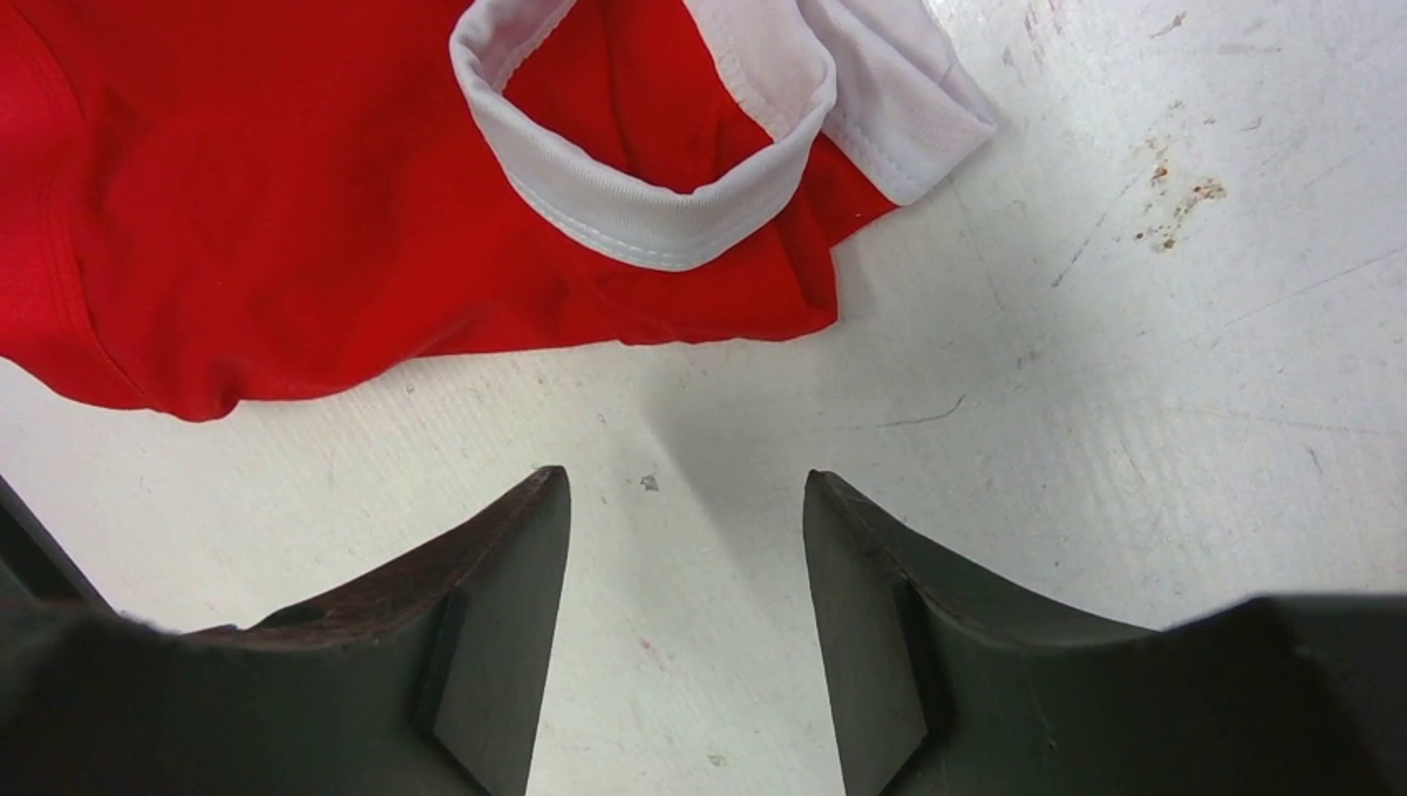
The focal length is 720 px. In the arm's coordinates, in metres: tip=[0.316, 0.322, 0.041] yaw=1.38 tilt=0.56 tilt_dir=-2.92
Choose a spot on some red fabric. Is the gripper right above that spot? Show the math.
Red fabric: pixel (271, 236)
Spot straight below the gripper: (713, 432)
Error right in the image ≈ -0.091 m
Error up in the image ≈ 0.048 m
Image right, in the arm's axes = (cos(yaw), sin(yaw)) = (cos(1.38), sin(1.38)) = (0.190, 0.982)
Image up, in the arm's axes = (-sin(yaw), cos(yaw)) = (-0.982, 0.190)
Move = error right × image right + error up × image up = -0.091 × (0.190, 0.982) + 0.048 × (-0.982, 0.190) = (-0.064, -0.080) m
New position = tip + move = (0.316, 0.322) + (-0.064, -0.080) = (0.252, 0.242) m
Distance to move = √((-0.064)² + (-0.080)²) = 0.102 m
Lined up (within 0.02 m)? 0.102 ≥ 0.02, so no
